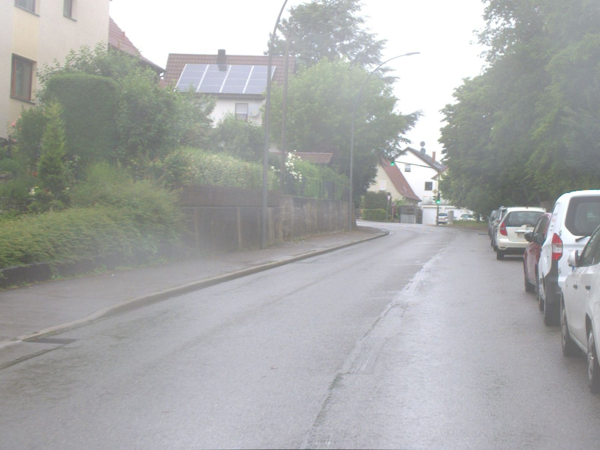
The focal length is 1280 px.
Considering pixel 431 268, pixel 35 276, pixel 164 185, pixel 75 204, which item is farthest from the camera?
pixel 431 268

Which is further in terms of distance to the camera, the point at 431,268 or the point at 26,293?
the point at 431,268

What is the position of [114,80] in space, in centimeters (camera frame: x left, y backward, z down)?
(456, -3161, -354)

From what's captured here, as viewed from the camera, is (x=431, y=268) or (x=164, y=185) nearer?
(x=164, y=185)

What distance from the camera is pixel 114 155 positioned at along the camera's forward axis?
31421mm

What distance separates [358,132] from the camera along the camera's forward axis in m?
75.1

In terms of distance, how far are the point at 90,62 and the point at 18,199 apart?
51.6 ft

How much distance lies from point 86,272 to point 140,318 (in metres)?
5.72

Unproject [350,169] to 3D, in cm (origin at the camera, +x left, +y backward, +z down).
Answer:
(-288, -7243, -312)

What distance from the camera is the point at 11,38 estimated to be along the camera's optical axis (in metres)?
39.0

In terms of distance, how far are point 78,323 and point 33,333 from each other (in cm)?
132

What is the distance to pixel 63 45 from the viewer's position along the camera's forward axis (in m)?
42.3

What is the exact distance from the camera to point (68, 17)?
42.7 meters

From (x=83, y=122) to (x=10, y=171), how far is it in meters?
2.65

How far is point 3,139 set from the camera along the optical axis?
128ft

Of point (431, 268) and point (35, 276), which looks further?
point (431, 268)

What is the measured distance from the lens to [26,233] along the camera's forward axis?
20896 millimetres

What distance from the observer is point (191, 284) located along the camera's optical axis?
23.6 meters

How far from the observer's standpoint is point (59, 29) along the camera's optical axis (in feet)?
138

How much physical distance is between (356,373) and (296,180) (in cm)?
3856

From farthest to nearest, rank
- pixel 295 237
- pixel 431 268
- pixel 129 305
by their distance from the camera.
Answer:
pixel 295 237
pixel 431 268
pixel 129 305

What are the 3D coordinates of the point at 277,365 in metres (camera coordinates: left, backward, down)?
(0.22, -12.60, 1.37)

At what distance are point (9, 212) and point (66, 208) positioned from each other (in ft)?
6.25
